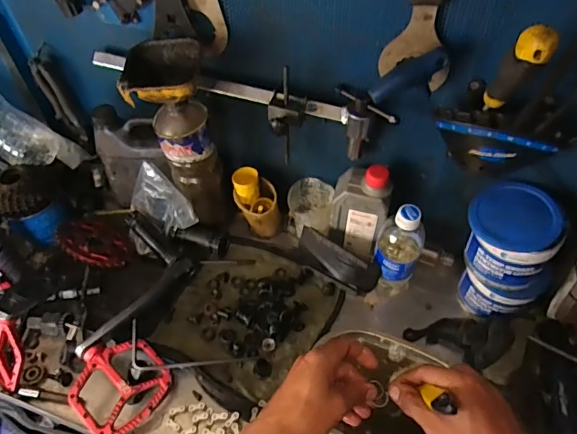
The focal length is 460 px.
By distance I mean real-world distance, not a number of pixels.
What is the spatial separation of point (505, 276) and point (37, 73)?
0.751 metres

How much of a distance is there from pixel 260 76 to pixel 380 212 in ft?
0.798

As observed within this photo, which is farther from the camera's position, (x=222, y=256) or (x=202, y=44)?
(x=222, y=256)

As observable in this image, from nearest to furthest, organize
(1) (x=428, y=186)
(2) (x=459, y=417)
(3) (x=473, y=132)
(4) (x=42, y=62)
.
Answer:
1. (2) (x=459, y=417)
2. (3) (x=473, y=132)
3. (1) (x=428, y=186)
4. (4) (x=42, y=62)

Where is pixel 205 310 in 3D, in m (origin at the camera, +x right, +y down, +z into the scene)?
(-0.123, 0.139, 0.684)

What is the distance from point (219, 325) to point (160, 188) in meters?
0.232

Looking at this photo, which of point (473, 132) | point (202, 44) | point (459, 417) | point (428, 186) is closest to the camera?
point (459, 417)

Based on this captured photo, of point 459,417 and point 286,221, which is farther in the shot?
point 286,221

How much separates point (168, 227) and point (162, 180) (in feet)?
0.254

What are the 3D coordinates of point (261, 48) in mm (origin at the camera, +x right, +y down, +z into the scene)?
(-34, -209, 573)

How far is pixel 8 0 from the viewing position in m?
0.660

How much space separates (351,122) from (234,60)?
6.79 inches

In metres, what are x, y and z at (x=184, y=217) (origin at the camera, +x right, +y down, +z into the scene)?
(-0.163, 0.001, 0.715)

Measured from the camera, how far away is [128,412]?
609 mm

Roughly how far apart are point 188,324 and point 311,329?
17.7 centimetres

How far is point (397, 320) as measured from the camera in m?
0.694

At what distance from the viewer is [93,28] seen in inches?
25.14

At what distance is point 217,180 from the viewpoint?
27.87 inches

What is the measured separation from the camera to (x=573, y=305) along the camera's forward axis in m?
0.582

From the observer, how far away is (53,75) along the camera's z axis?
2.407ft

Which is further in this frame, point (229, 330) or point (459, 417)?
point (229, 330)

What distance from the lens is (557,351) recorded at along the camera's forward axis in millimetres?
593

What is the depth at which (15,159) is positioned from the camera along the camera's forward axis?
0.778 metres
